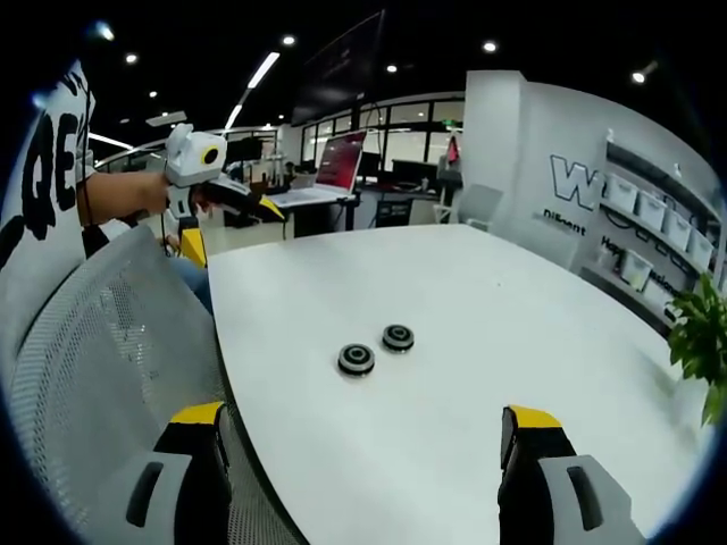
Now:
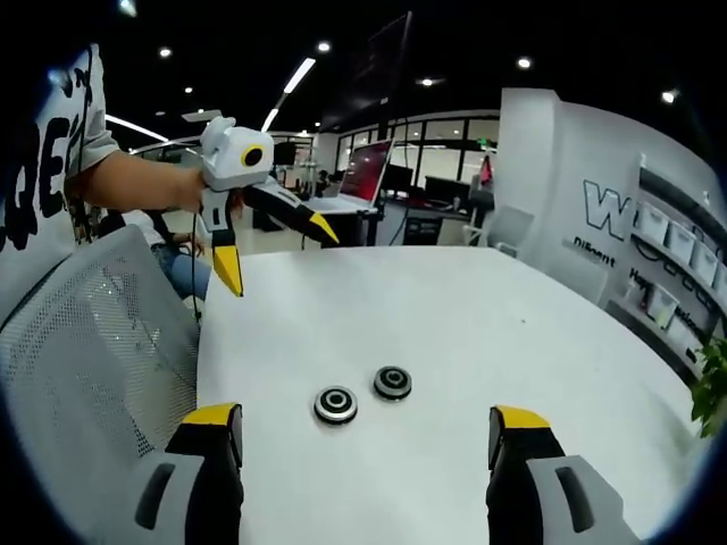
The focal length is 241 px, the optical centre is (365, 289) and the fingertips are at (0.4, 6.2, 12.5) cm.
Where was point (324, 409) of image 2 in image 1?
[348, 362]
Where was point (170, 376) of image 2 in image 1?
[194, 363]
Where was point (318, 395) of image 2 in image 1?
[341, 352]
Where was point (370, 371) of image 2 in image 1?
[378, 330]
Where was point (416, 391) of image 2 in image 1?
[418, 343]
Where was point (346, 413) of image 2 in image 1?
[366, 364]
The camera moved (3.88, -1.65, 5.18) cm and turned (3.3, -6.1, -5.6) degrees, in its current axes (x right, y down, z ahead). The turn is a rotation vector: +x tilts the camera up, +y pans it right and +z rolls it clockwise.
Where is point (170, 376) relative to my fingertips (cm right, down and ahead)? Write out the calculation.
In image 1: (194, 363)
Lens distortion: too large to triangulate
Depth ≈ 19.1 cm
Right of the camera ≈ -21.8 cm
Down from the camera ≈ 9.7 cm
Offset = (right, down, depth) - fingertips = (-21.8, 9.7, 19.1) - (0.4, 6.2, 12.5) = (-22.2, 3.5, 6.6) cm
Between the fingers? no
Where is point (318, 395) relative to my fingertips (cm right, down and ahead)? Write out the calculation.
In image 1: (341, 352)
Lens distortion: small
Corrected for the turn = (341, 352) rotated by (-3.3, 6.1, 5.6) degrees = (360, 365)
Disparity in x = 360 - 318 = 42 px
Pixels from centre = 360 - 365 = -5 px
Depth = (focal length × move right - pixels from centre × move ahead) / disparity = (241 × 3.88 - (-5) × 5.18) / 42 = (935.08 - (-25.9)) / 42 = 960.98 / 42 = 22.9 cm
Right of the camera ≈ -4.9 cm
Down from the camera ≈ 11.0 cm
Offset = (right, down, depth) - fingertips = (-4.9, 11.0, 22.9) - (0.4, 6.2, 12.5) = (-5.3, 4.8, 10.4) cm
Between the fingers? no
